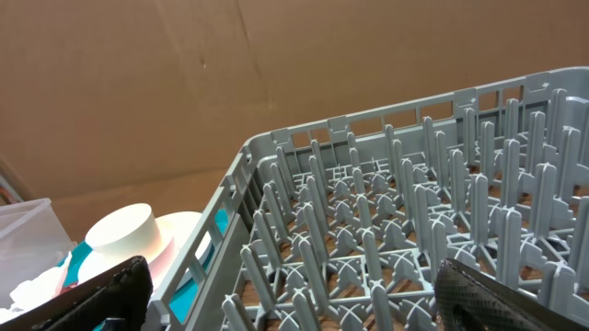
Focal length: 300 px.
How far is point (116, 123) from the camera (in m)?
0.680
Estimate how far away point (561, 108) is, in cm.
39.9
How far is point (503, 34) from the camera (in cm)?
48.6
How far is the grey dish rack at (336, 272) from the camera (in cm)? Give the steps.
Real size ≈ 41.5 cm
Opposite edges: (206, 207), (582, 196)
Size in pixels = √((582 − 206)² + (207 − 196)²) = 376 px
Distance = focal length × real size ÷ size in pixels = 300 × 41.5 ÷ 376 = 33.1 cm
